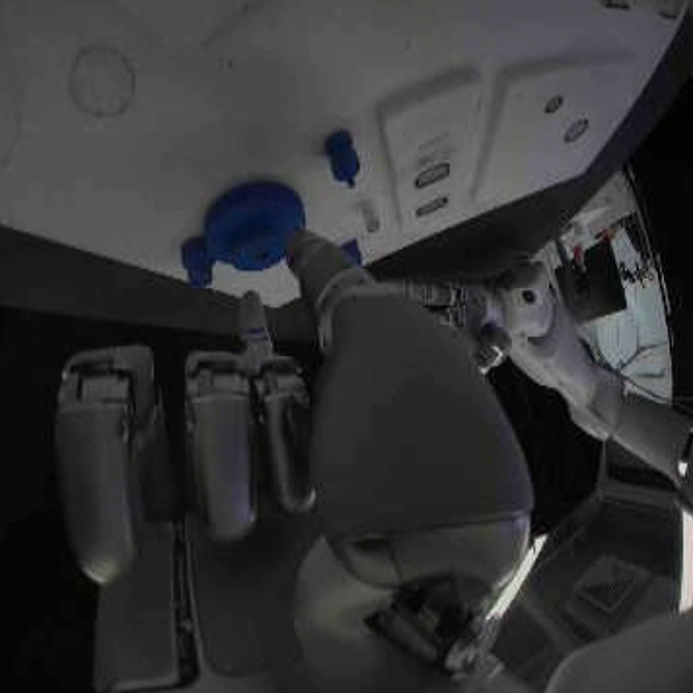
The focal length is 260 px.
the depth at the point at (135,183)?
0.083 metres
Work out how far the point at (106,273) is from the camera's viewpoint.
0.128 metres
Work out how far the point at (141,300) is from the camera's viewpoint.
0.182 metres
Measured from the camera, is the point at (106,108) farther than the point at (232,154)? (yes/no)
No
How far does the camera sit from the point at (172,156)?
0.083 metres
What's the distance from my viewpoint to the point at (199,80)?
0.061 metres
